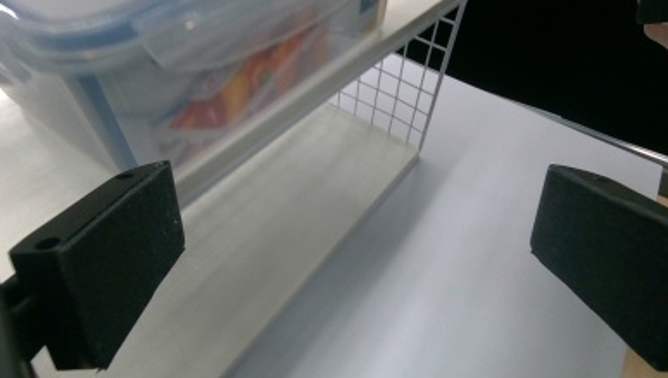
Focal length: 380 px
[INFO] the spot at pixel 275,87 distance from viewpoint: 17.0 cm
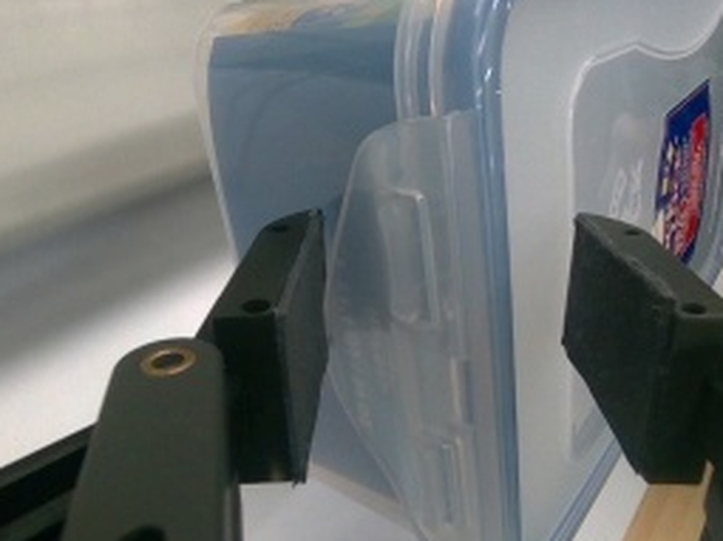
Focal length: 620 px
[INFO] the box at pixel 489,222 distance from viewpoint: 10.3 cm
